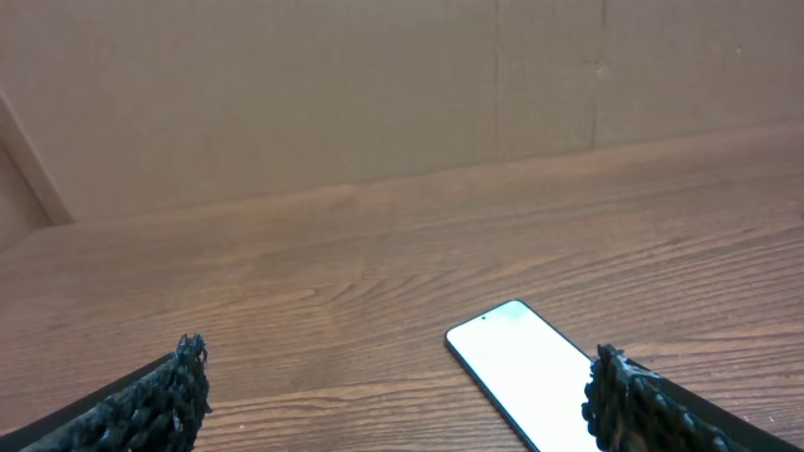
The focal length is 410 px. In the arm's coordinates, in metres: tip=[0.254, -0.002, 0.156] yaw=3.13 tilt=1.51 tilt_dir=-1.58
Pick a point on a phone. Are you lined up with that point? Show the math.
Phone: at (525, 364)
Going straight down, the gripper lands: below the picture
Gap right in the picture ≈ 0.069 m
Gap up in the picture ≈ 0.134 m
Picture right, in the arm's axes = (cos(yaw), sin(yaw)) = (cos(3.13), sin(3.13)) = (-1.000, 0.012)
Picture up, in the arm's axes = (-sin(yaw), cos(yaw)) = (-0.012, -1.000)
Move = gap right × picture right + gap up × picture up = 0.069 × (-1.000, 0.012) + 0.134 × (-0.012, -1.000) = (-0.071, -0.133) m
Target = tip + move = (0.254, -0.002) + (-0.071, -0.133) = (0.183, -0.135) m
Distance to move = √((-0.071)² + (-0.133)²) = 0.151 m
Lined up (within 0.02 m)? 0.151 ≥ 0.02, so no
